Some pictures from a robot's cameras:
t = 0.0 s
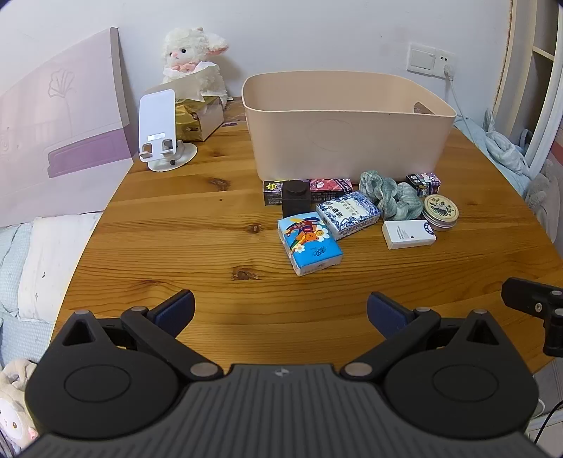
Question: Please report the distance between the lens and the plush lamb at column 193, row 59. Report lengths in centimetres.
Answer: 47.2 cm

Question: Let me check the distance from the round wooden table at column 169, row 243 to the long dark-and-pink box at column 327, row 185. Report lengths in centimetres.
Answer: 21.0 cm

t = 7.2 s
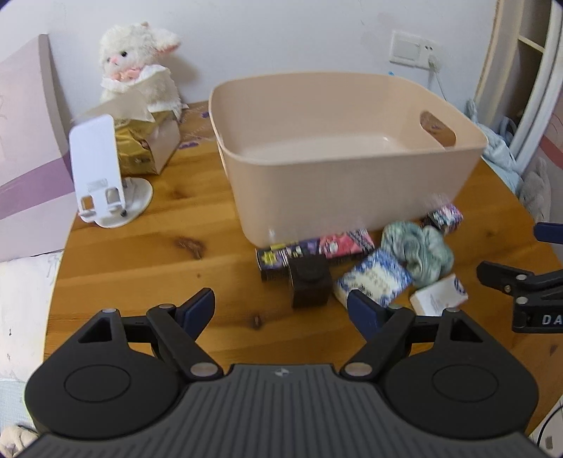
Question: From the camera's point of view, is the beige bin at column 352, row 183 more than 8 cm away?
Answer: Yes

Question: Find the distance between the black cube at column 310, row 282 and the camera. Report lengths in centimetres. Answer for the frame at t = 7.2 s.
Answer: 20.4 cm

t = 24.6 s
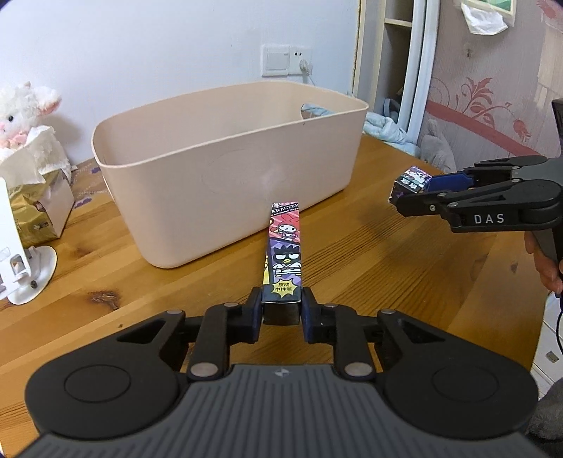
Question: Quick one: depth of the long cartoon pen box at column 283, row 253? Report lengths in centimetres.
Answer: 16.6 cm

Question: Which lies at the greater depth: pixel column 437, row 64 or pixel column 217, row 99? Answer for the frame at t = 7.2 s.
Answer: Pixel column 437, row 64

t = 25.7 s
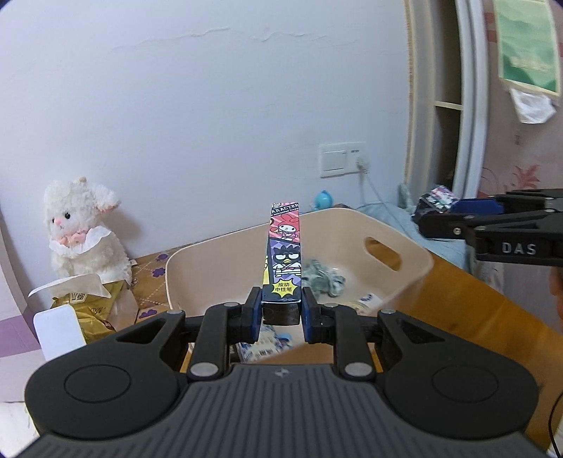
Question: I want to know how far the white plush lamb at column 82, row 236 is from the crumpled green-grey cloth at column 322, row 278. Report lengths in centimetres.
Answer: 40.0 cm

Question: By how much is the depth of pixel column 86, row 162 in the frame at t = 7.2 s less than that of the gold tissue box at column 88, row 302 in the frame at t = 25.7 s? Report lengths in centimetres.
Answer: 4.9 cm

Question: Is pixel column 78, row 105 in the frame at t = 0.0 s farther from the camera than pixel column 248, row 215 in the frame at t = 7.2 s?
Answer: Yes

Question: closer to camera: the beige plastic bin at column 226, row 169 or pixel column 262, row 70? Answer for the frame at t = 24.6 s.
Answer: The beige plastic bin at column 226, row 169

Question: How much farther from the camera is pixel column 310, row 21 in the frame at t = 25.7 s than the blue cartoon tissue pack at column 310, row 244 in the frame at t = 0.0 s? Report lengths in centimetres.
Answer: 22.2 cm

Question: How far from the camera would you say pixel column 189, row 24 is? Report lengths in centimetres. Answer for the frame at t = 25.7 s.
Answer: 38.0 cm

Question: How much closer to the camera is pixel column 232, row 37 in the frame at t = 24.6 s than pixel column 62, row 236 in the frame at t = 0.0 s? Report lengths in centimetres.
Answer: 18.5 cm

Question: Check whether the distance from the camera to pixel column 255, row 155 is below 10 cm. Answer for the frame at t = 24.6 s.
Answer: No

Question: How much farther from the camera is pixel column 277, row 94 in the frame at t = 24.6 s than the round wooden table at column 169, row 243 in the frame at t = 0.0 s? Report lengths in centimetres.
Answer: 8.1 cm

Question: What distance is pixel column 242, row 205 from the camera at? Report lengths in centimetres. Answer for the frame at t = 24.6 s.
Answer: 22.4 cm

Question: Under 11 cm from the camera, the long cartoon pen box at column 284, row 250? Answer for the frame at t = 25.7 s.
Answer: No

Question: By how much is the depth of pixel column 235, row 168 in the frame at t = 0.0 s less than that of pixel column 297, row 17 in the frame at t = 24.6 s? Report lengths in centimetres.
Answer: 14.9 cm

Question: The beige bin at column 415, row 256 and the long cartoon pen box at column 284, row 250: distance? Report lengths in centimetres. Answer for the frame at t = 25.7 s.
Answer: 23.4 cm

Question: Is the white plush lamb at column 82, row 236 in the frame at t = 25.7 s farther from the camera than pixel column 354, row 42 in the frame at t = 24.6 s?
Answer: No

